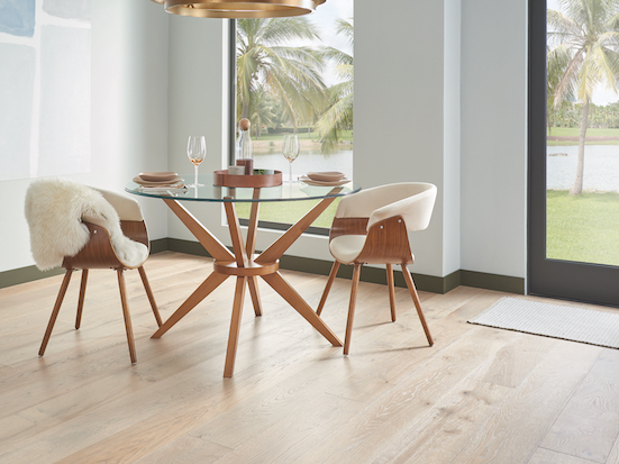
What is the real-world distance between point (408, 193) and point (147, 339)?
1.56m

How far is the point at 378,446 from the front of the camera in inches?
94.0

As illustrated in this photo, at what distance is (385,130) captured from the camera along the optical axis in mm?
4663

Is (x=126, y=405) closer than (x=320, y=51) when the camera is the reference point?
Yes

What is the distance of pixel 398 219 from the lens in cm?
319

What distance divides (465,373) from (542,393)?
1.11 ft

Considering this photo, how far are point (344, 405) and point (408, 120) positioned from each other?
2376 millimetres

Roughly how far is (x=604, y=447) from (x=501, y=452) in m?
0.36

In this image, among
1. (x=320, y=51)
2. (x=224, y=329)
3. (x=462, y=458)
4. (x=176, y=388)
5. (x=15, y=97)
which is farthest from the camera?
(x=320, y=51)

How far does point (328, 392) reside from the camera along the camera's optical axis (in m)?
2.84

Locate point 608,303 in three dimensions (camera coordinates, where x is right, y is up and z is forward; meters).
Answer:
(1.80, -0.43, 4.29)

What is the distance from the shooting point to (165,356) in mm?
3238

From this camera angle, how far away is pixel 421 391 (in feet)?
9.44

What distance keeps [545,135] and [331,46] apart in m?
1.77

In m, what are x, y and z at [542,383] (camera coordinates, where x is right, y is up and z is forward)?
(0.98, -0.64, 2.99)

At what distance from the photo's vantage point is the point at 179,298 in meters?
4.28

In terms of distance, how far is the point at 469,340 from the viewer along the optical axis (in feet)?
11.7

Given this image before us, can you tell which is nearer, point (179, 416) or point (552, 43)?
point (179, 416)

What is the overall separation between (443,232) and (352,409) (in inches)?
81.7

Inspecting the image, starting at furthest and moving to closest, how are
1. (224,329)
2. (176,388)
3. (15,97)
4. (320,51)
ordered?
1. (320,51)
2. (15,97)
3. (224,329)
4. (176,388)

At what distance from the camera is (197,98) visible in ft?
18.2

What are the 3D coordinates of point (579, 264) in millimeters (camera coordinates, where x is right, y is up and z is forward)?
(1666, -201, 4380)

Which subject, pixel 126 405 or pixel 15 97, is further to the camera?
pixel 15 97
